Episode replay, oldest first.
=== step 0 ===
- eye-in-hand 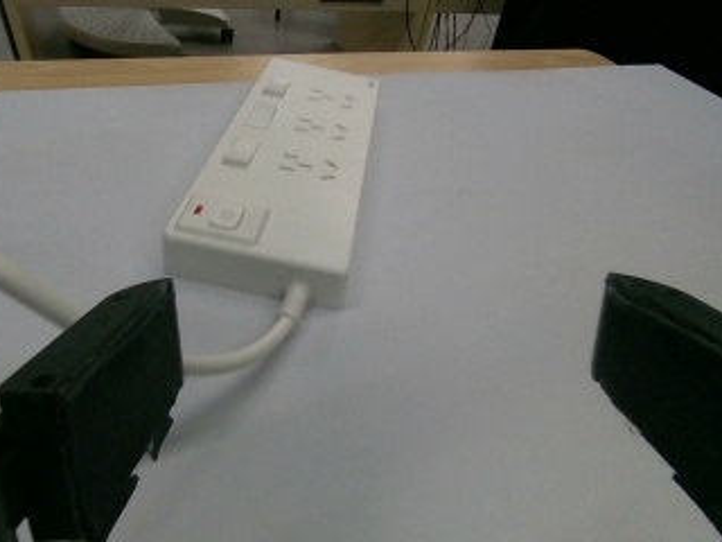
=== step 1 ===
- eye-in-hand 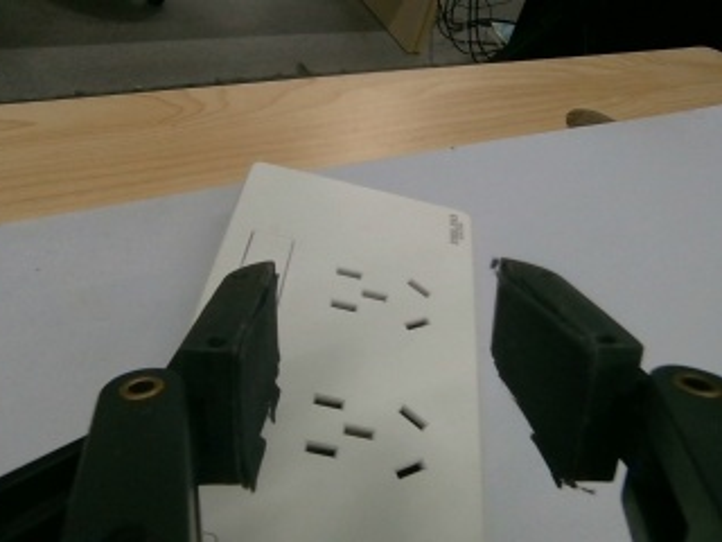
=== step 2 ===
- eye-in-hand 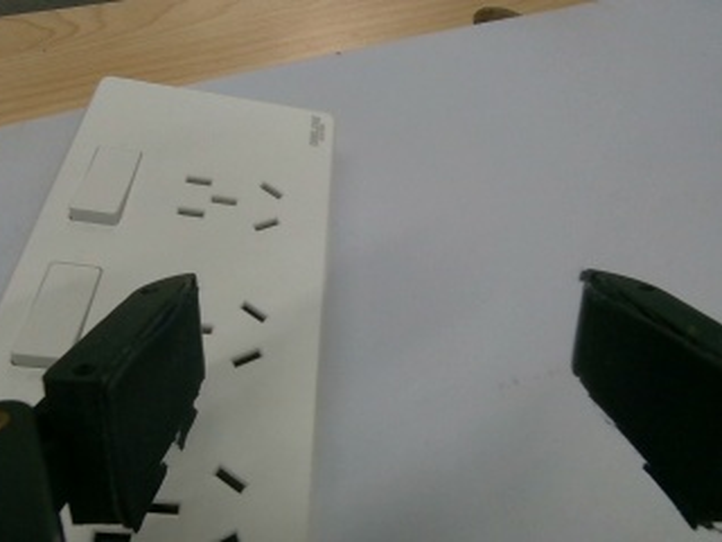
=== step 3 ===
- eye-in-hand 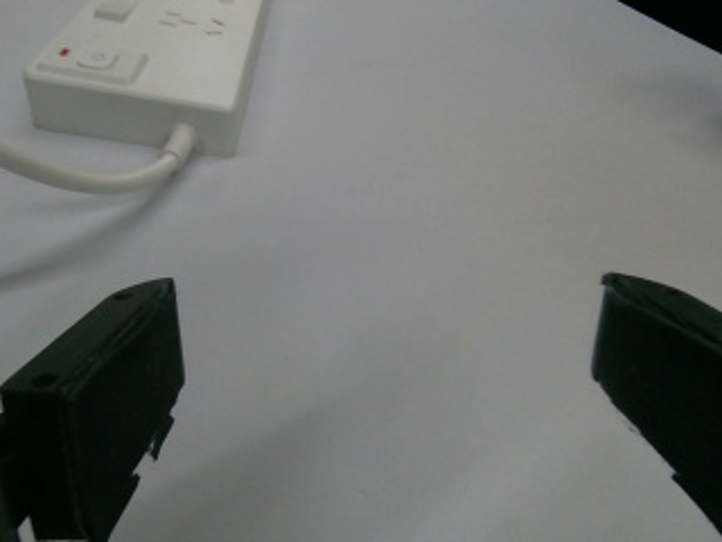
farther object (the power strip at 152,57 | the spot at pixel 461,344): the power strip at 152,57
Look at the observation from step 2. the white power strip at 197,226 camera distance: 6 inches
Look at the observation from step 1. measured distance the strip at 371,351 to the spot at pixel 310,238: 2 inches
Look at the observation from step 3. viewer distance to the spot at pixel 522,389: 7 inches
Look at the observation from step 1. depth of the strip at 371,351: 6 inches
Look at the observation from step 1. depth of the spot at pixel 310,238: 6 inches
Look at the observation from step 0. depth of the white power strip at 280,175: 10 inches
